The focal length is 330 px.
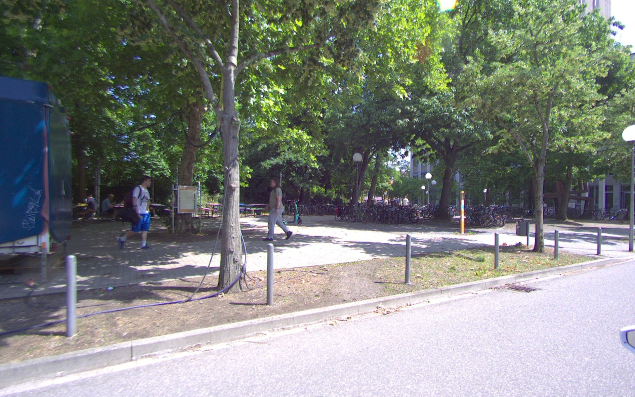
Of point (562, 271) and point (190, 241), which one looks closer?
point (562, 271)

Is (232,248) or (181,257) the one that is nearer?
(232,248)

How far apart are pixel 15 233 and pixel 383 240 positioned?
8812 mm

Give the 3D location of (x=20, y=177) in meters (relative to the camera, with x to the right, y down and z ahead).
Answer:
(-4.50, -0.34, 4.89)

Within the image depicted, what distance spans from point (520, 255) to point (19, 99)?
35.6 ft

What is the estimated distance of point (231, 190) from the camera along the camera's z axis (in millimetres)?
4737

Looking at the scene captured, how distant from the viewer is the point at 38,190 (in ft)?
16.4

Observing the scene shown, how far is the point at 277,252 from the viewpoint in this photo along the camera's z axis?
26.4 feet

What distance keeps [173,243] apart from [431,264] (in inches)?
272

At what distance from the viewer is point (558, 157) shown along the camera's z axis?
24.4m

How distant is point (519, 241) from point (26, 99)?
41.4 feet

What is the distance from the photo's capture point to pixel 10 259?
6.05 meters

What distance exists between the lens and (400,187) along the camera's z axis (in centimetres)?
7663

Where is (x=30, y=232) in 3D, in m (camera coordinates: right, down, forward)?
(-4.41, 0.47, 4.96)

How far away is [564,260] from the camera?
324 inches

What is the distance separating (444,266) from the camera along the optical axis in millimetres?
7102

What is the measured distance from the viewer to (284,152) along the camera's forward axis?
26449 mm

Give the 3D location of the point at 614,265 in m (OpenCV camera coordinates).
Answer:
(7.46, 1.57, 8.23)

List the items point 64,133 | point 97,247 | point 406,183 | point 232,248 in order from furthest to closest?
point 406,183 > point 97,247 > point 64,133 > point 232,248

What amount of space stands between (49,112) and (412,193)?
72.0 metres

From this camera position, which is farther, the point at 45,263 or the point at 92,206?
the point at 92,206

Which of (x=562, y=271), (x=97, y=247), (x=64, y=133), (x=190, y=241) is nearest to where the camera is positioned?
(x=64, y=133)

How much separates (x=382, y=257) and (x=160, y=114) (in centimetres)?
627
